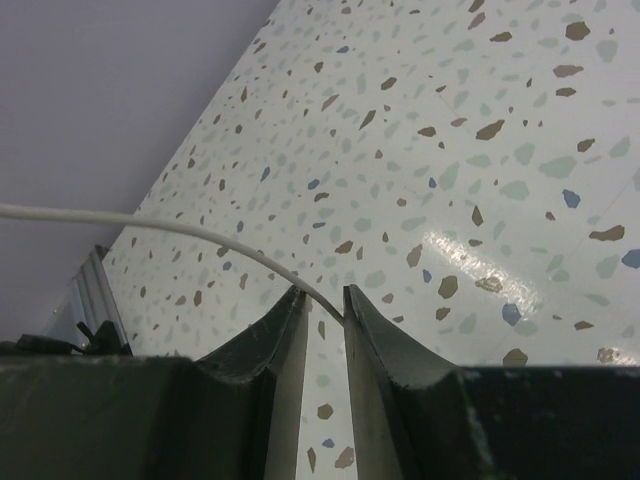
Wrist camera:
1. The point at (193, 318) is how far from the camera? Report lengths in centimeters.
47.7
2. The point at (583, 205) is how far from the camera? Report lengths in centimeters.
26.8
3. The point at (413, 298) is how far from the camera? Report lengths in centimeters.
31.7
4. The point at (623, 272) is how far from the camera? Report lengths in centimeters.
24.1
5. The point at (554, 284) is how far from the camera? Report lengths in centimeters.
26.1
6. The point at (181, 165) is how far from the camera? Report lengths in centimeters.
64.0
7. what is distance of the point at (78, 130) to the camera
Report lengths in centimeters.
60.8
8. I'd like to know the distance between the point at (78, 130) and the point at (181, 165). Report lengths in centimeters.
16.2
